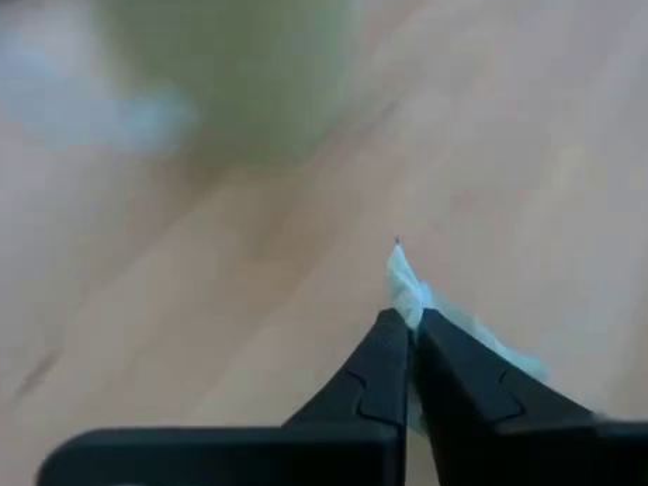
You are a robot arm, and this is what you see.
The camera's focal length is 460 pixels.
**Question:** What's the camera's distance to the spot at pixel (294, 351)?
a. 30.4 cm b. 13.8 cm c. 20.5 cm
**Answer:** b

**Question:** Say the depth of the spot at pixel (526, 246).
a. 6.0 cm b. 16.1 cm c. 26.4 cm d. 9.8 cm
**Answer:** b

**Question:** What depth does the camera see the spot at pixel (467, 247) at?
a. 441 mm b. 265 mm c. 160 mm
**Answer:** c

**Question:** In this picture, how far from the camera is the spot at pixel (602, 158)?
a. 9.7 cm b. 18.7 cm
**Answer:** b

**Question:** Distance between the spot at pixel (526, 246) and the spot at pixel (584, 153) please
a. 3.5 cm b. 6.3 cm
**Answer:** b

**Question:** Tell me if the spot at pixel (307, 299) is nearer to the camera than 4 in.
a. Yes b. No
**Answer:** b

